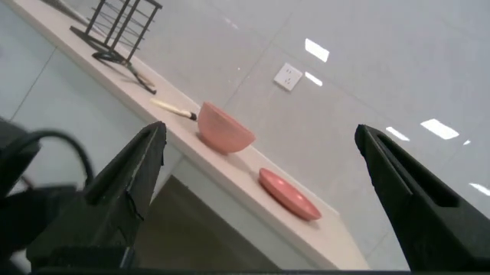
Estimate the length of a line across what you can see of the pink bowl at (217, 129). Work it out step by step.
Actual size ≈ 12.0 cm
Endpoints: (198, 116), (243, 148)
Apparent size = sqrt((243 - 198)^2 + (148 - 116)^2) = 55 px
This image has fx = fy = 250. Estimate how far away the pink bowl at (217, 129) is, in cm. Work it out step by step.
Distance = focal length * actual size / apparent size = 250 * 12.0 / 55 = 54.5 cm
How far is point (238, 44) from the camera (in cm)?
105.9
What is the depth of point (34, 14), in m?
0.583
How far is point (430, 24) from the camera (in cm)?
88.7
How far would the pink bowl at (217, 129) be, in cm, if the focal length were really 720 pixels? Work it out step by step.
Distance = focal length * actual size / apparent size = 720 * 12.0 / 55 = 157.1 cm
